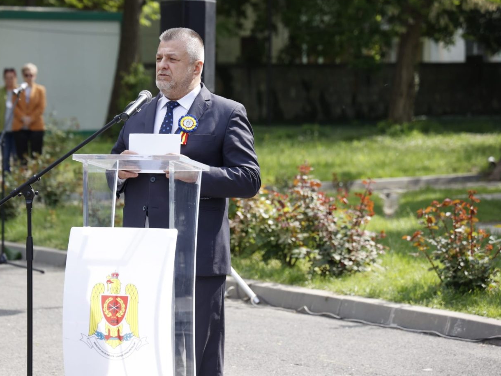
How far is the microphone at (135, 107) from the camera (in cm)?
776.5
